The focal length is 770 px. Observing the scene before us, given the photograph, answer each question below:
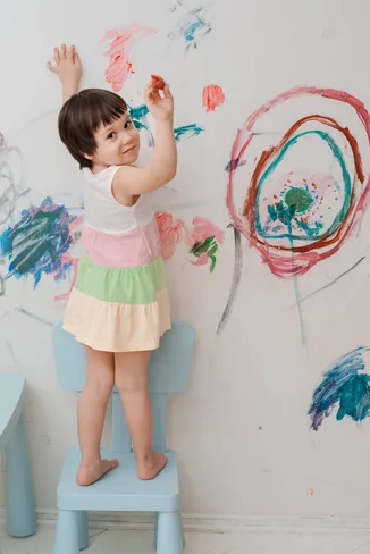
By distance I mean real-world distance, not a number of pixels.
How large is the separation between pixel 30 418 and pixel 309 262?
86 centimetres

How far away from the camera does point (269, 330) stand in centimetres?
202

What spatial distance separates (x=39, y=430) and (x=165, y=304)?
1.75ft

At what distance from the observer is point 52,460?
2105 millimetres

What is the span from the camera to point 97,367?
188cm

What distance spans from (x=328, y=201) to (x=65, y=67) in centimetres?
73

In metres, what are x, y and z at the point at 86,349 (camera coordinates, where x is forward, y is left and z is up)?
(1.88, 0.24, -0.18)

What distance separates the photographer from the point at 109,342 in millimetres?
1779

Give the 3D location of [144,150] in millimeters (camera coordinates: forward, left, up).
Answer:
(1916, 100, 314)

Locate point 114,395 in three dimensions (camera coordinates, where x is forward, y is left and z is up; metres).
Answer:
(2.01, 0.19, -0.31)

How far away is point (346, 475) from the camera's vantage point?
209 cm

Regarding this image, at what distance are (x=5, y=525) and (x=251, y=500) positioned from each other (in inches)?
27.0

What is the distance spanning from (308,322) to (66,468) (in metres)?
0.72

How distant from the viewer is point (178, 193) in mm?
1946

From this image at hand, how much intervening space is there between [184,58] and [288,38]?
0.26 m

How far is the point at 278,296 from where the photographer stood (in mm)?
2001

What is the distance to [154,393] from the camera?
2.00 m

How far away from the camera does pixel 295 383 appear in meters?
2.05
